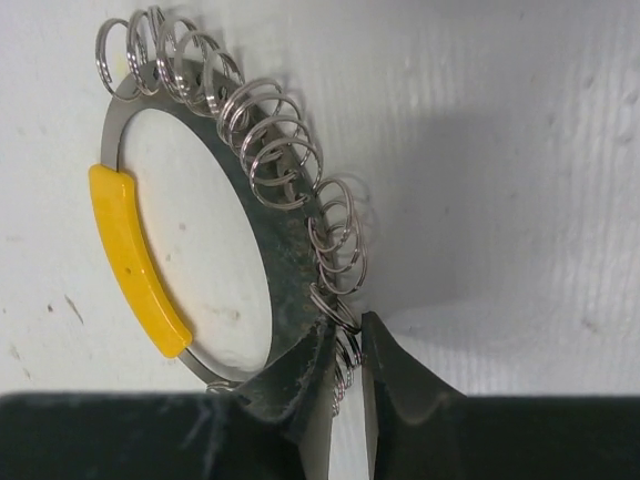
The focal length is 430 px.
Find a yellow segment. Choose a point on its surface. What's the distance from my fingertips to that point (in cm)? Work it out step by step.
Where the fingertips would meet: pixel (349, 320), depth ≈ 14.9 cm
Yellow segment: pixel (113, 198), depth ≈ 15.8 cm
Forward = object depth - fingertip depth = 15.8 - 14.9 = 0.9 cm
Right of the fingertips ≈ -8.7 cm
Down from the fingertips ≈ -4.4 cm
Distance = √(forward² + right² + down²) = √(0.9² + (-8.7)² + (-4.4)²) = 9.8 cm
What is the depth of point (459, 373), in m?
0.15
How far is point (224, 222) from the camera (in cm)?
15.4
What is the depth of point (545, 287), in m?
0.13
